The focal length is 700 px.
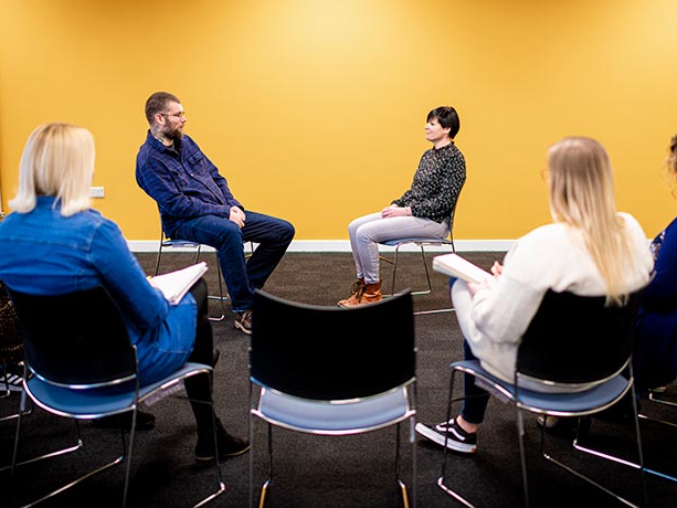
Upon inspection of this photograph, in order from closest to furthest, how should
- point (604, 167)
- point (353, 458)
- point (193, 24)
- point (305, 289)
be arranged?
point (604, 167) < point (353, 458) < point (305, 289) < point (193, 24)

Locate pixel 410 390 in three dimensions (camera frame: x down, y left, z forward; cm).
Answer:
(62, -33, 317)

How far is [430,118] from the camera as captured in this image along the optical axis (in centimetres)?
440

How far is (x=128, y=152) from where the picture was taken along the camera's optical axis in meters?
6.16

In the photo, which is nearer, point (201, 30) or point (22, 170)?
point (22, 170)

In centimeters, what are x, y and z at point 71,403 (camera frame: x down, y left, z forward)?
(44, 79, 210)

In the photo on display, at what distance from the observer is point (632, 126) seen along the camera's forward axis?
19.8 ft

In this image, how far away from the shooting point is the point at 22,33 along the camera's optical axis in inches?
237

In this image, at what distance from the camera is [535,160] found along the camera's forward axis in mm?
6109

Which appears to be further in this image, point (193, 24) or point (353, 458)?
point (193, 24)

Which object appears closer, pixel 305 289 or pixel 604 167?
pixel 604 167

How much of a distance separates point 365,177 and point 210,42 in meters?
1.75

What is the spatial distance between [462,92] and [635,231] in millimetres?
4210

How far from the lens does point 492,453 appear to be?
8.47 feet

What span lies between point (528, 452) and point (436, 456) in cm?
35

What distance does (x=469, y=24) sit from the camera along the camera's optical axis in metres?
5.93

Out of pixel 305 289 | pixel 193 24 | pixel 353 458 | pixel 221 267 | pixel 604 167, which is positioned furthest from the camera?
pixel 193 24

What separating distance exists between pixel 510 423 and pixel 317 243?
12.0ft

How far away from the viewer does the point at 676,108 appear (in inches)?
236

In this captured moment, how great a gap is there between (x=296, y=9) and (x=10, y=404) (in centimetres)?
411

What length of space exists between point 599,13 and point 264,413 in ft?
17.2

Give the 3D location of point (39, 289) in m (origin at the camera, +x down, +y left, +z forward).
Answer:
(0.10, 0.86, 2.04)

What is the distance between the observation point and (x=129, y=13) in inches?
236
